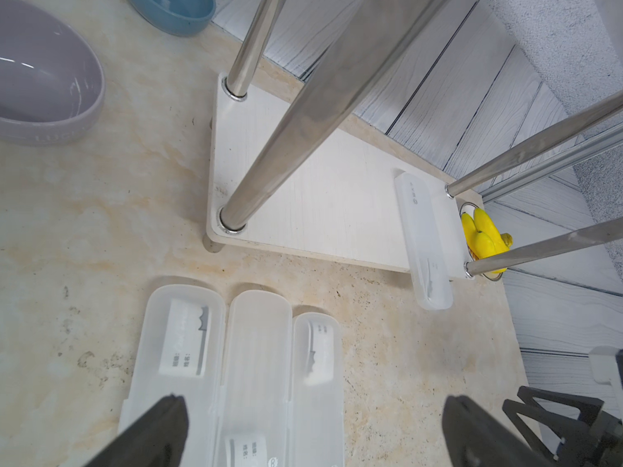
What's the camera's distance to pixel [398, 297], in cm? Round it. 48 cm
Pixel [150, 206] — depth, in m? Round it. 0.29 m
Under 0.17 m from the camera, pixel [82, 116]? no
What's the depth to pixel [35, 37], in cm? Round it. 24 cm
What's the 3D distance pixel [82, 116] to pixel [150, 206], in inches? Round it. 4 in
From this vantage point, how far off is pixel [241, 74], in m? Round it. 0.31 m
